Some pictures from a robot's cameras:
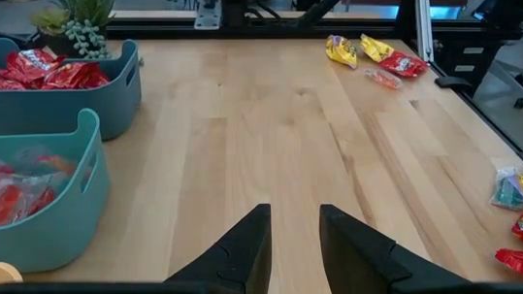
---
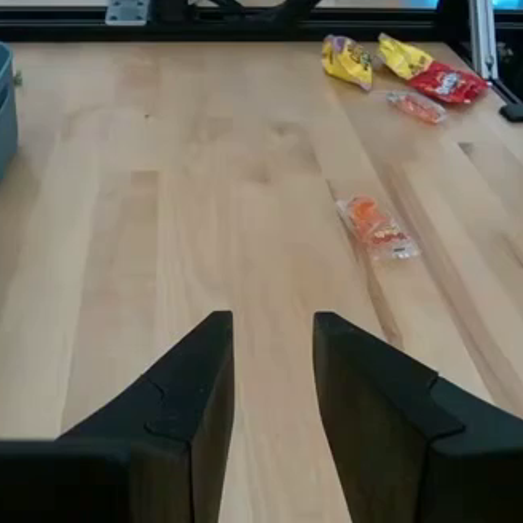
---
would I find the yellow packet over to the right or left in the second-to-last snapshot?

right

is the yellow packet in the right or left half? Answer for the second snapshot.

right

